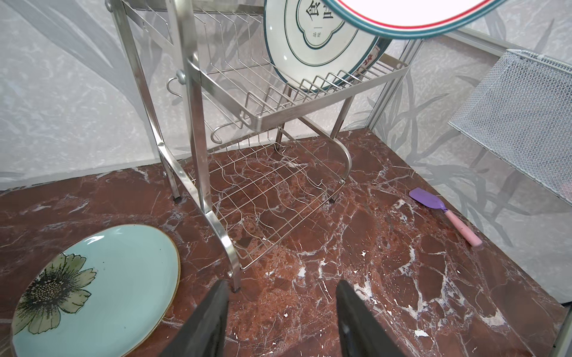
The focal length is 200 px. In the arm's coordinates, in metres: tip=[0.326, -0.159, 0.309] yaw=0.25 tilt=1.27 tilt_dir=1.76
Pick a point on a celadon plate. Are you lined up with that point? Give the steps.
Celadon plate: pixel (102, 278)
Spot straight below the gripper: below the image
Error right in the image ≈ -0.244 m
Error up in the image ≈ 0.098 m
Image right, in the arm's axes = (cos(yaw), sin(yaw)) = (cos(0.25), sin(0.25)) = (0.969, 0.247)
Image up, in the arm's axes = (-sin(yaw), cos(yaw)) = (-0.247, 0.969)
Move = error right × image right + error up × image up = -0.244 × (0.969, 0.247) + 0.098 × (-0.247, 0.969) = (-0.261, 0.035) m
Target = tip + move = (0.326, -0.159) + (-0.261, 0.035) = (0.065, -0.124) m
Distance to move = √((-0.261)² + 0.035²) = 0.263 m
Lined up (within 0.02 m)? 0.263 ≥ 0.02, so no
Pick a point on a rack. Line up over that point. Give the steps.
Rack: pixel (198, 139)
Spot straight below the gripper: below the image
Error right in the image ≈ -0.079 m
Error up in the image ≈ 0.133 m
Image right, in the arm's axes = (cos(yaw), sin(yaw)) = (cos(0.25), sin(0.25)) = (0.969, 0.247)
Image up, in the arm's axes = (-sin(yaw), cos(yaw)) = (-0.247, 0.969)
Move = error right × image right + error up × image up = -0.079 × (0.969, 0.247) + 0.133 × (-0.247, 0.969) = (-0.109, 0.109) m
Target = tip + move = (0.326, -0.159) + (-0.109, 0.109) = (0.217, -0.050) m
Distance to move = √((-0.109)² + 0.109²) = 0.154 m
Lined up to begin with (within 0.02 m)? 0.154 ≥ 0.02, so no
